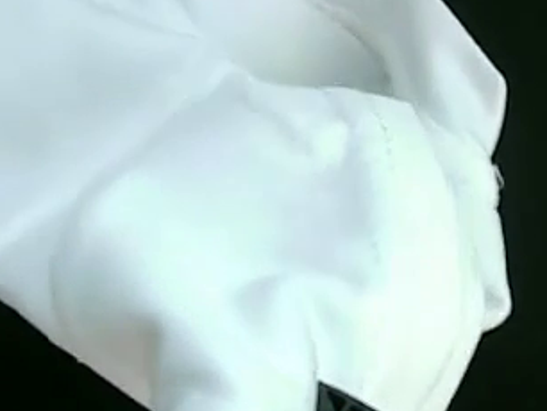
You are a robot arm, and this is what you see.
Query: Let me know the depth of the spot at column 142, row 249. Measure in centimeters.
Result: Looks like 13.7 centimeters.
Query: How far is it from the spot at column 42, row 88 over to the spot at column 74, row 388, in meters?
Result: About 0.089 meters.
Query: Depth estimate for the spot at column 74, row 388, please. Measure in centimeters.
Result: Roughly 21.1 centimeters from the viewpoint.
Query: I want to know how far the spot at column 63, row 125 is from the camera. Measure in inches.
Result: The depth is 6.0 inches.
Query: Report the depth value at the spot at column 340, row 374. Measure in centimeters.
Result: Its depth is about 13.7 centimeters.
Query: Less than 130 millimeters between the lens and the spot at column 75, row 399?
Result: Nope
